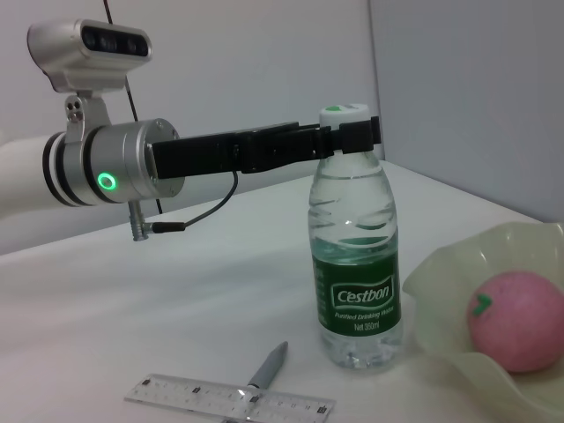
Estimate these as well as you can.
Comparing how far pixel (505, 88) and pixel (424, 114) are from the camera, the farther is pixel (424, 114).
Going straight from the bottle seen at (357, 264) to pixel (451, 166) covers 0.389 meters.
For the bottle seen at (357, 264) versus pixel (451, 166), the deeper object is pixel (451, 166).
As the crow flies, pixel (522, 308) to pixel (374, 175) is 0.123 meters.
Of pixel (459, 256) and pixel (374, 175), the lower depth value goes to pixel (374, 175).
